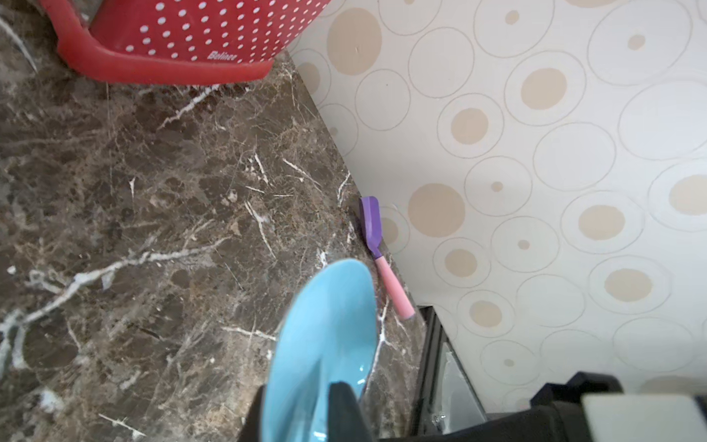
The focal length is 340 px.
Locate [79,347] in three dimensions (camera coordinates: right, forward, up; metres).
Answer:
(-0.178, 0.197, -0.077)

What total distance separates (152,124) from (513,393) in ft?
2.745

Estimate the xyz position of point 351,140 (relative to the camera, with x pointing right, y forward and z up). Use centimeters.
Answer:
(-0.9, 68.5, 15.5)

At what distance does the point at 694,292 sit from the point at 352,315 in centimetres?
72.8

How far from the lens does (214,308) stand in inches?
11.57

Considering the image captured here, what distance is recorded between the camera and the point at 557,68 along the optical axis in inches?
21.86

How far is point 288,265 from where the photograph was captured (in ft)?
1.313

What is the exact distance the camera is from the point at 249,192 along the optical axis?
382 millimetres

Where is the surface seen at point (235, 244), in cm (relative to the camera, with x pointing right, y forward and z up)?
(-12.4, 33.8, -2.3)

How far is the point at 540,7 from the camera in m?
0.533

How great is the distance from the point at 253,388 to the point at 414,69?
1.756ft

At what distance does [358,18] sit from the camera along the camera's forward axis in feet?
1.972

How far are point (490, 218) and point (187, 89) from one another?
1.808ft

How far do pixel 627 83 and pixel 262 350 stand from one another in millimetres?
605

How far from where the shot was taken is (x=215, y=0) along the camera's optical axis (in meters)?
0.252

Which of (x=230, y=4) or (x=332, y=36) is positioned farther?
(x=332, y=36)

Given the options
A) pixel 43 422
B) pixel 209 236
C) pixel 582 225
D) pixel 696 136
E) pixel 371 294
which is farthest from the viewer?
pixel 582 225

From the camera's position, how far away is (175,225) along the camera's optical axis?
0.934ft

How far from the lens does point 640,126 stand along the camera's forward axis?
557mm

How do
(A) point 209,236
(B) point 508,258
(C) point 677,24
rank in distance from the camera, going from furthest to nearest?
(B) point 508,258 → (C) point 677,24 → (A) point 209,236

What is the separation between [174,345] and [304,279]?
184mm

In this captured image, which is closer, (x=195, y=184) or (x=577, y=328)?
(x=195, y=184)

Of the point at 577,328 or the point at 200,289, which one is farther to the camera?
the point at 577,328
